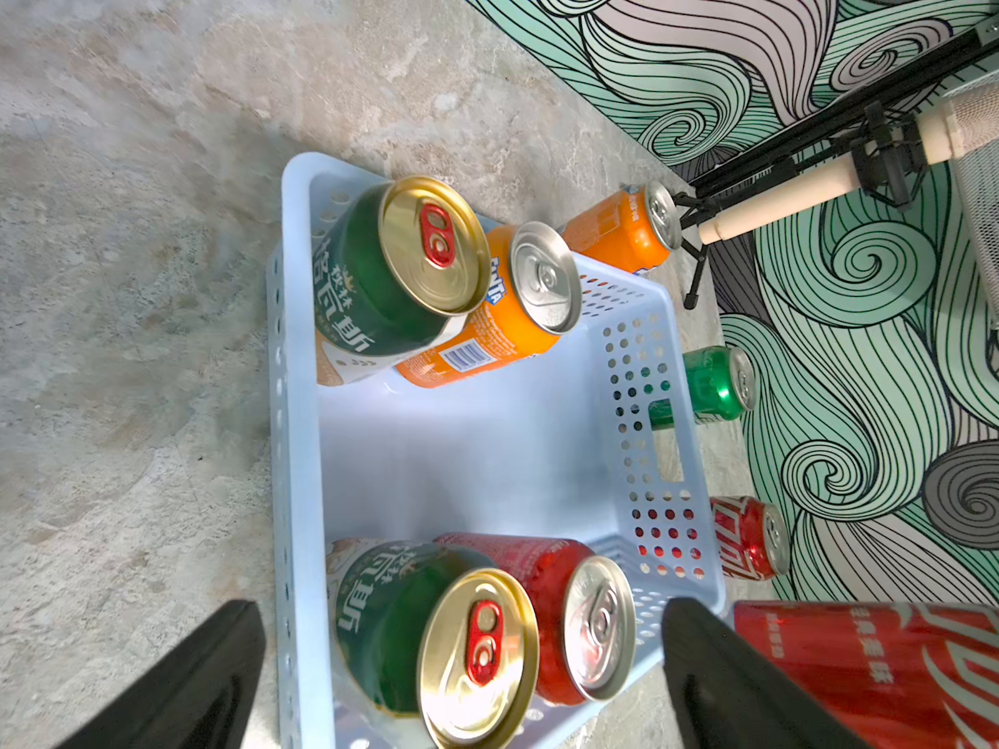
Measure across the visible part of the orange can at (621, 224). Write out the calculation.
Physical size ≈ 6.3 cm
Edges: (605, 199), (649, 268)
Size in pixels = √((649 − 605)² + (268 − 199)²) = 82 px
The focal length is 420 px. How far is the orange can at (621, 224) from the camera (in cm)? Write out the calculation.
Depth = focal length × physical size ÷ size in pixels = 420 × 6.3 ÷ 82 = 32.3 cm
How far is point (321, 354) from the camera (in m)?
0.200
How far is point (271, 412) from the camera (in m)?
0.219
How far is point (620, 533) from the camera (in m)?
0.400
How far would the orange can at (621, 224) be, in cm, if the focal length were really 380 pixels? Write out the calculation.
Depth = focal length × physical size ÷ size in pixels = 380 × 6.3 ÷ 82 = 29.2 cm
